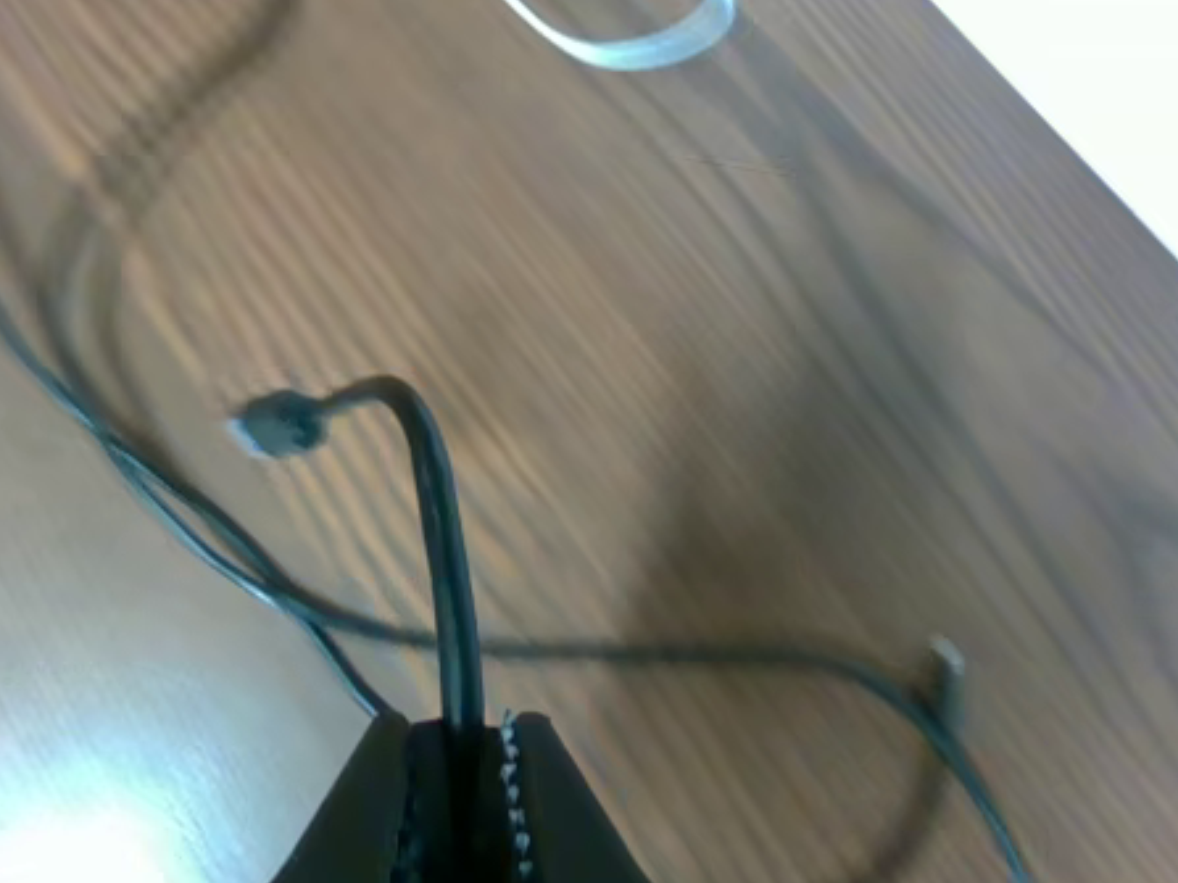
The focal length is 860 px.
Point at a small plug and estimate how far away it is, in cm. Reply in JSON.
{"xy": [280, 420], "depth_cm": 29.8}
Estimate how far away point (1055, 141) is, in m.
0.356
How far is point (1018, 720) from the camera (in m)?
0.290
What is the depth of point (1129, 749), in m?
0.290
